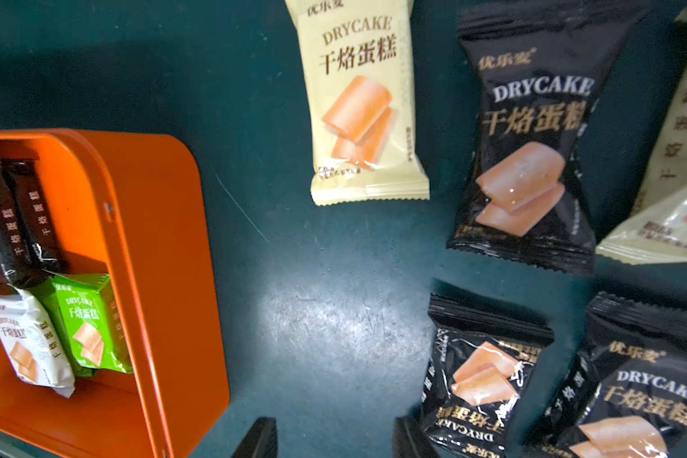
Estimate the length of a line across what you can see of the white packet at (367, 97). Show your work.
Physical size ≈ 4.3 cm
Opposite edges: (309, 104), (413, 93)
Apparent size = √((413 - 309)² + (104 - 93)²) = 105 px
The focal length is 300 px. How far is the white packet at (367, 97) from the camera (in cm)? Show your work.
Distance = focal length × physical size / apparent size = 300 × 4.3 / 105 = 12.3 cm
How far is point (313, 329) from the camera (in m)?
0.184
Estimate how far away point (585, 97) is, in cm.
9.5
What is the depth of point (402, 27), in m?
0.114
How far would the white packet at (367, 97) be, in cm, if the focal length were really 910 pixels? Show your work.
Distance = focal length × physical size / apparent size = 910 × 4.3 / 105 = 37.3 cm
